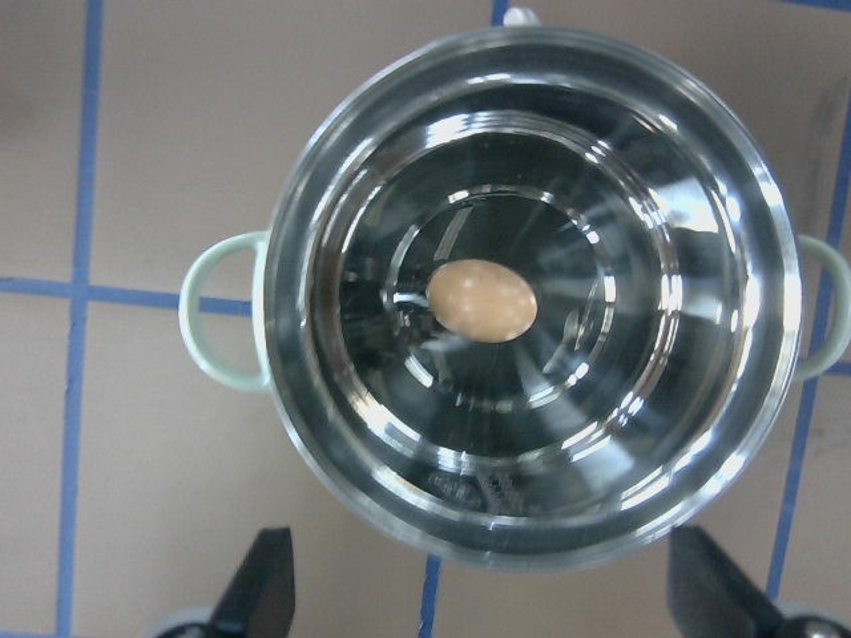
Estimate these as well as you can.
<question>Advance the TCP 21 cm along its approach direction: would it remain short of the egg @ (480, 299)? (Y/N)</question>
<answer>N</answer>
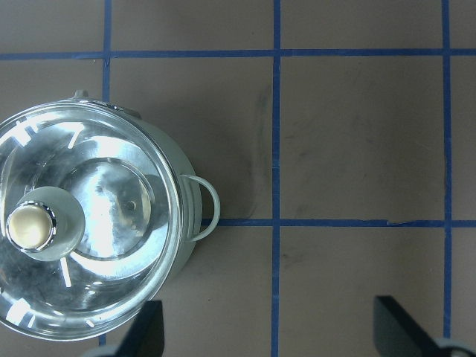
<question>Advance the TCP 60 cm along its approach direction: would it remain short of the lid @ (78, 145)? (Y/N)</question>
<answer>N</answer>
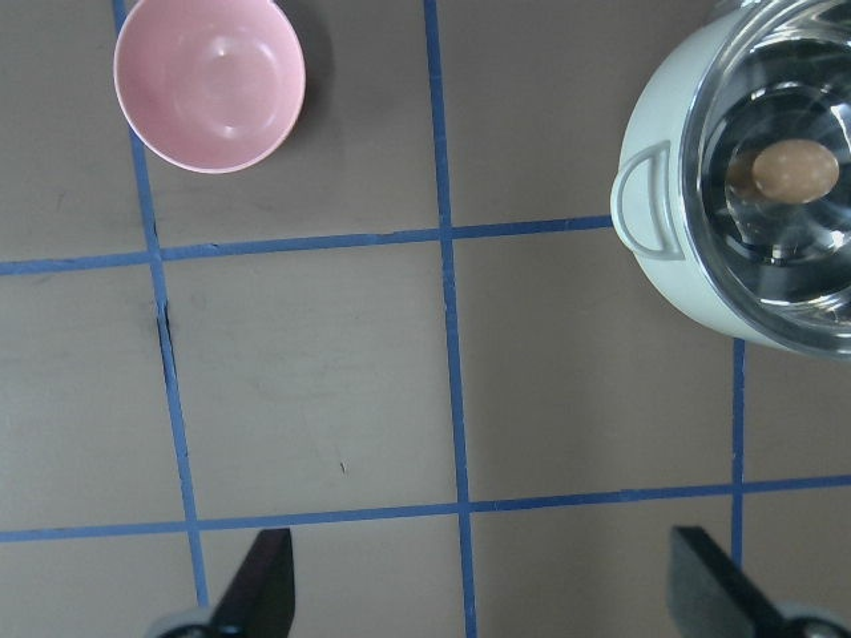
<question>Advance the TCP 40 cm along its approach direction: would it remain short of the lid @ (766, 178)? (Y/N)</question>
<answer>N</answer>
